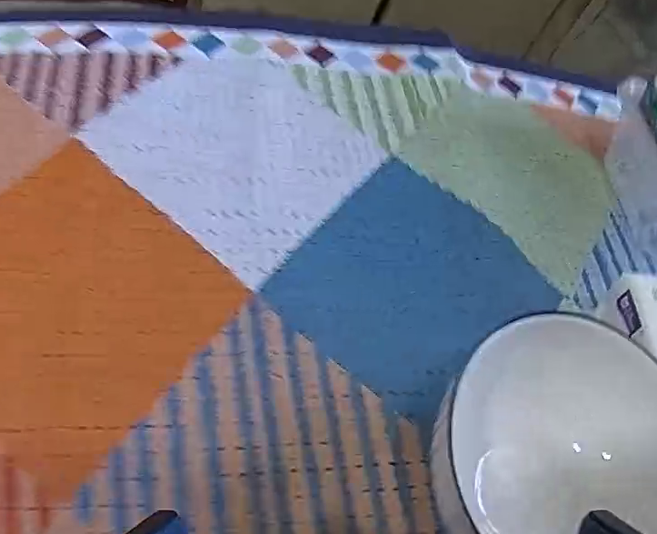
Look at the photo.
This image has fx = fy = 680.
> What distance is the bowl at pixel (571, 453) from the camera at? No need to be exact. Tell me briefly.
I'd estimate 10 in.
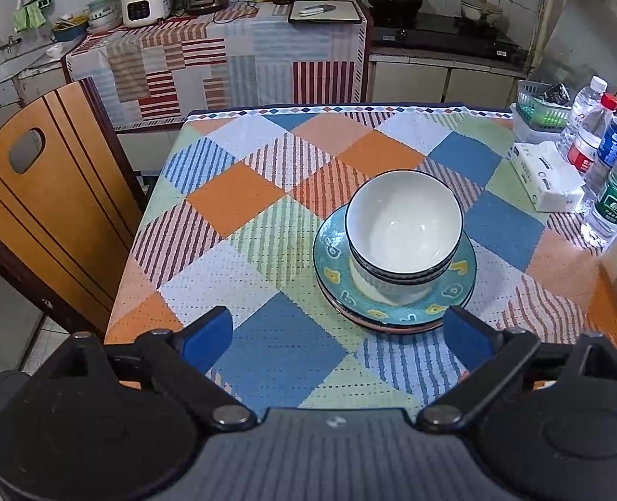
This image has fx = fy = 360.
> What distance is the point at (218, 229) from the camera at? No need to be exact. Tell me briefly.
I'd estimate 20 in.
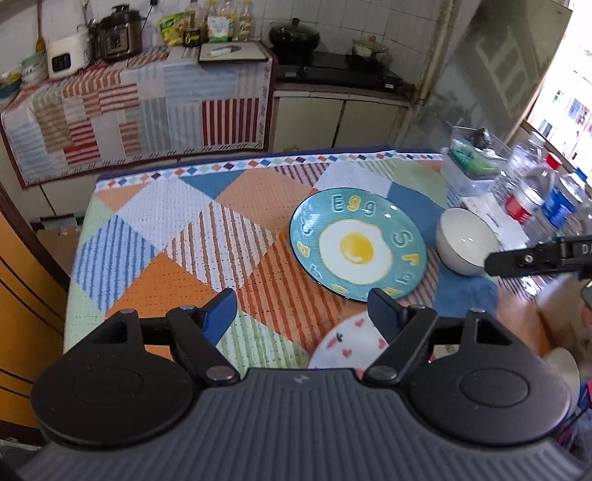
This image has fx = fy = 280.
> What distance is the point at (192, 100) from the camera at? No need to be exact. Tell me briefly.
I'd estimate 39 in.
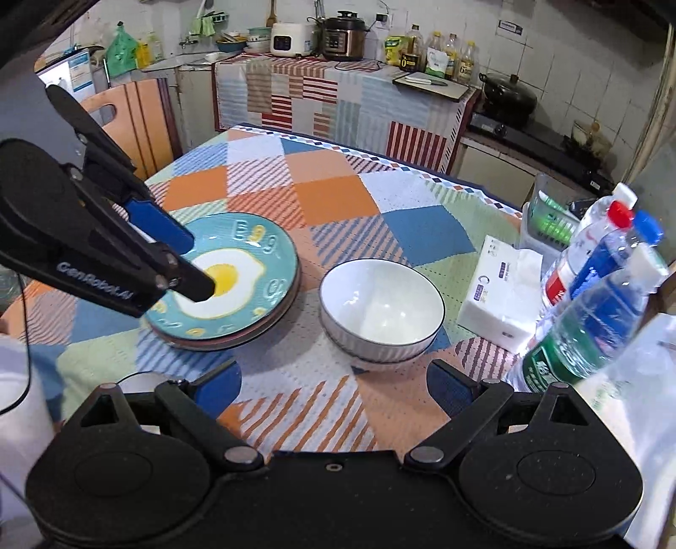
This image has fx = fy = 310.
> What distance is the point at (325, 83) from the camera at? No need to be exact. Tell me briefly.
I'd estimate 46 in.
